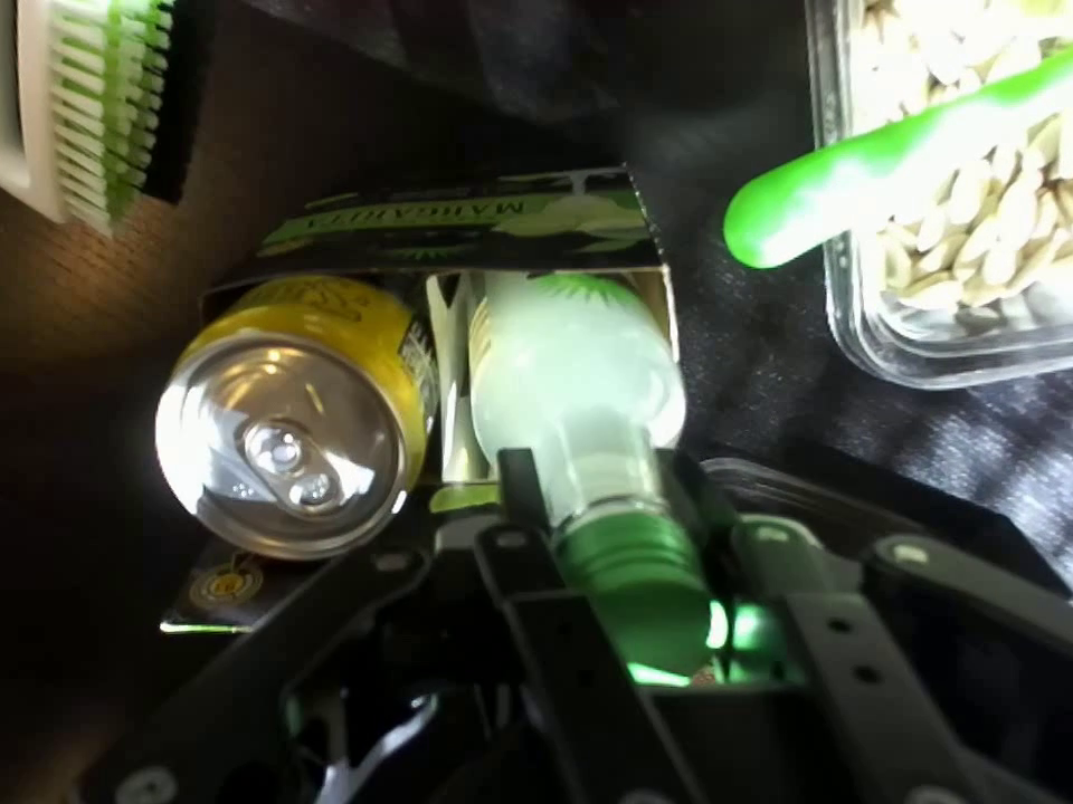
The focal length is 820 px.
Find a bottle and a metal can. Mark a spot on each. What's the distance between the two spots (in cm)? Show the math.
Bottle: at (578, 389), depth ≈ 16.4 cm
Metal can: at (300, 394), depth ≈ 16.7 cm
Gap in the image plane ≈ 5.6 cm
Depth gap = 16.7 − 16.4 = 0.3 cm
Distance = √(gap in the image plane² + depth gap²) = √(5.6² + 0.3²) = 5.6 cm
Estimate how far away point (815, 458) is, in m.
0.328
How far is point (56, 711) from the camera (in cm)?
45.6
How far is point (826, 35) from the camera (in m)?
0.206
